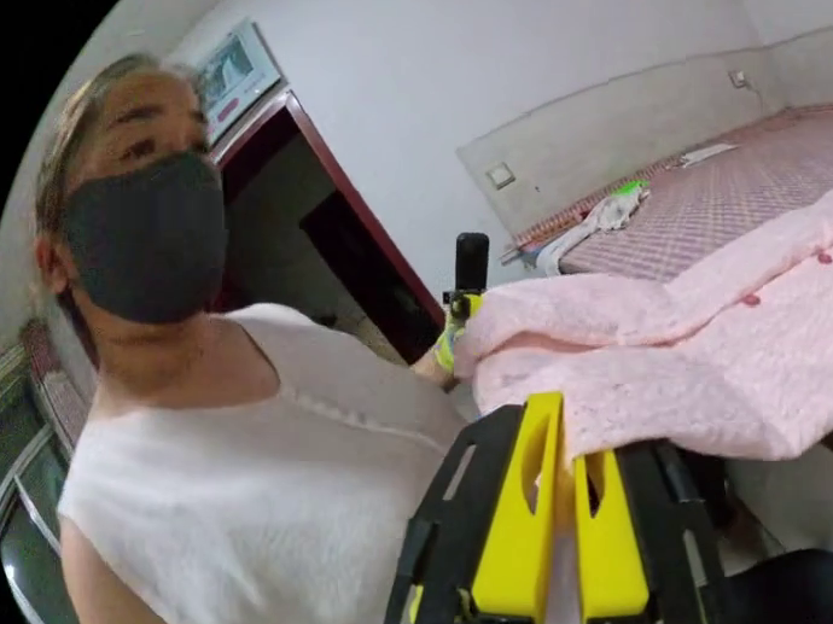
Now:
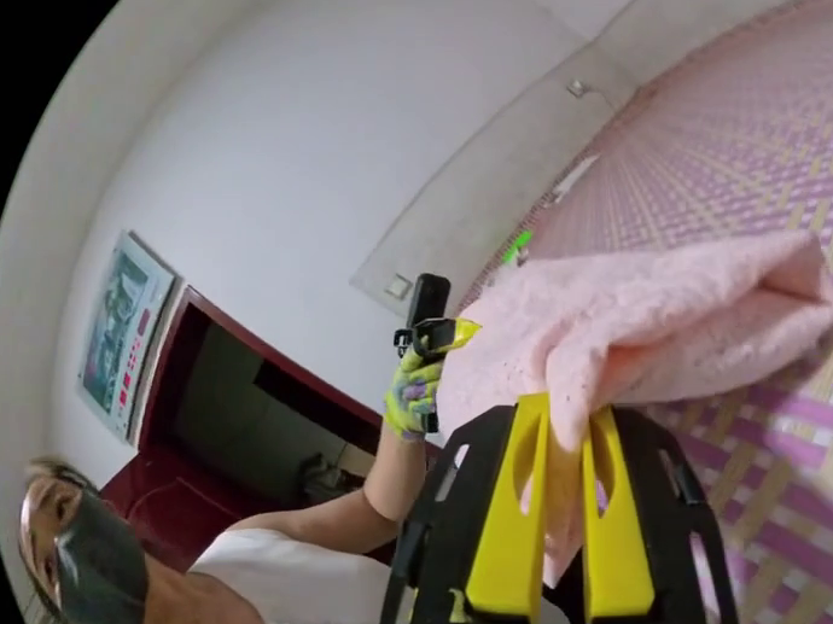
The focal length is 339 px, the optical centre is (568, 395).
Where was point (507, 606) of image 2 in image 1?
on the gripper
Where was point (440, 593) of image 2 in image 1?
on the gripper
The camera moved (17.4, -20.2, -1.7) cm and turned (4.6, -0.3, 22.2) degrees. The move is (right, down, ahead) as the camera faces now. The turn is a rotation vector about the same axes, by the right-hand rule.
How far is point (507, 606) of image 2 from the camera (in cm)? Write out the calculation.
In image 1: it moves with the camera, so can't triangulate
Depth ≈ 5.7 cm
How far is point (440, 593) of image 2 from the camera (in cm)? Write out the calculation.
In image 1: it moves with the camera, so can't triangulate
Depth ≈ 5.7 cm
